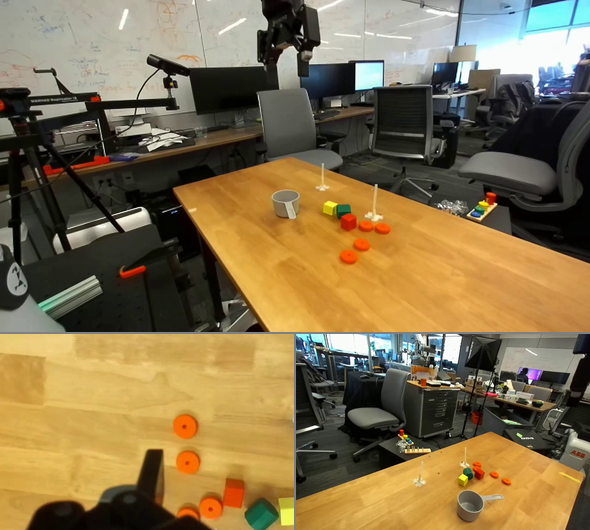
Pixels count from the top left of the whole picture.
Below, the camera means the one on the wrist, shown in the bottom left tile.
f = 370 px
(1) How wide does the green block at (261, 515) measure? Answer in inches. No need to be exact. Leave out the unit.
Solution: 2
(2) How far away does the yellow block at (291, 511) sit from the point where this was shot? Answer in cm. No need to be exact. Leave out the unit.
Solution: 55
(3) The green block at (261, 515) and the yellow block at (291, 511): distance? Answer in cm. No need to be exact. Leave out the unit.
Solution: 5
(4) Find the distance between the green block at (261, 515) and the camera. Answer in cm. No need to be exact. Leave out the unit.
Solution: 55
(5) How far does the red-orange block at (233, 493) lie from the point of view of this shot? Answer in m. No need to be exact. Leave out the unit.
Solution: 0.55
